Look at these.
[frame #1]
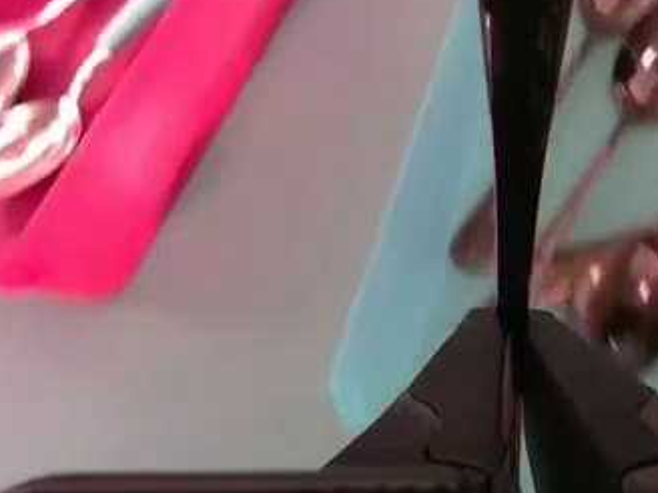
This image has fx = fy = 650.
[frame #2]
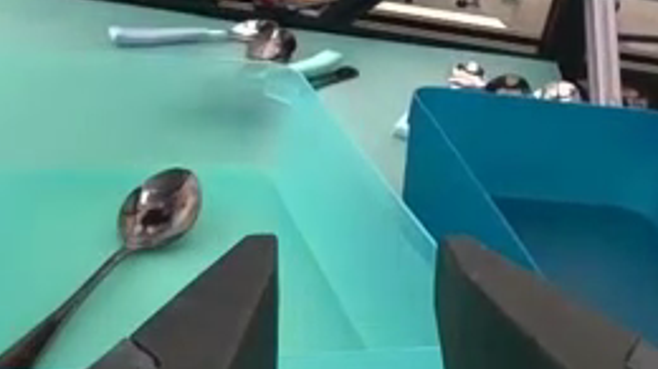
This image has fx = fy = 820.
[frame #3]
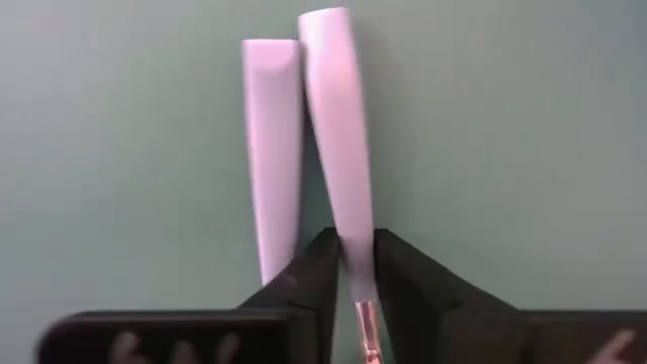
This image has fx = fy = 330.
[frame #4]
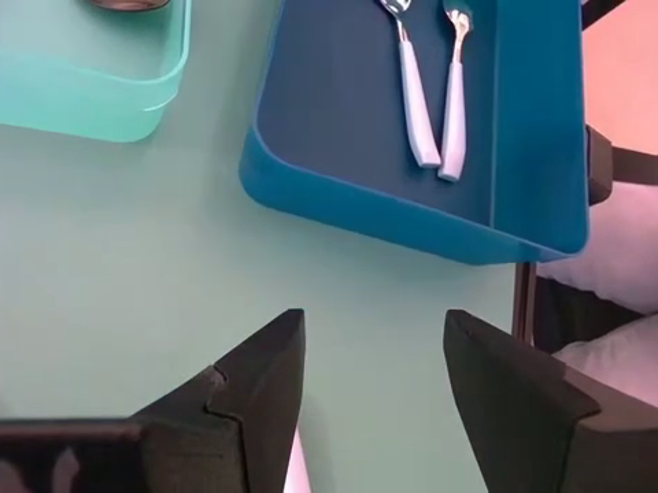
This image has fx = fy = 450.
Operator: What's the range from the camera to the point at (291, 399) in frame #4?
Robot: The depth is 3.5 in.
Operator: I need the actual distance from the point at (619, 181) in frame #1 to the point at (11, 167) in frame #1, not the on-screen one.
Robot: ~9.5 in
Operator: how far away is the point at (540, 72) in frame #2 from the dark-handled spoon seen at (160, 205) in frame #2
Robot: That's roughly 18.8 in.
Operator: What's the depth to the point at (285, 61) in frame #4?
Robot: Around 10.3 in.
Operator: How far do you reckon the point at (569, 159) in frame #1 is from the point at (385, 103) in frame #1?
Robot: Looks like 3.2 in.
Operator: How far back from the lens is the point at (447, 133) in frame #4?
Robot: 11.3 in from the camera.
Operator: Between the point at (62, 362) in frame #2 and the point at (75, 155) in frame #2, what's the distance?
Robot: I'd say 6.4 in.
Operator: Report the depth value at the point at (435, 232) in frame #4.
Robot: Depth: 9.2 in.
